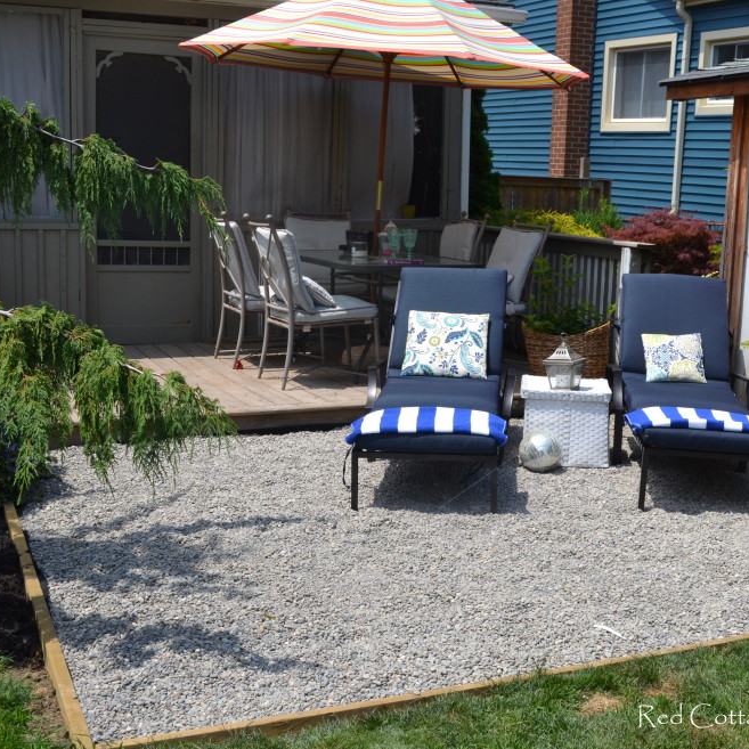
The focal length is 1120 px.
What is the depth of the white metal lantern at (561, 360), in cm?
629.7
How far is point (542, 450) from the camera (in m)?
6.137
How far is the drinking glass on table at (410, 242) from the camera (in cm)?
777.3
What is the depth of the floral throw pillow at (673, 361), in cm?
652.7
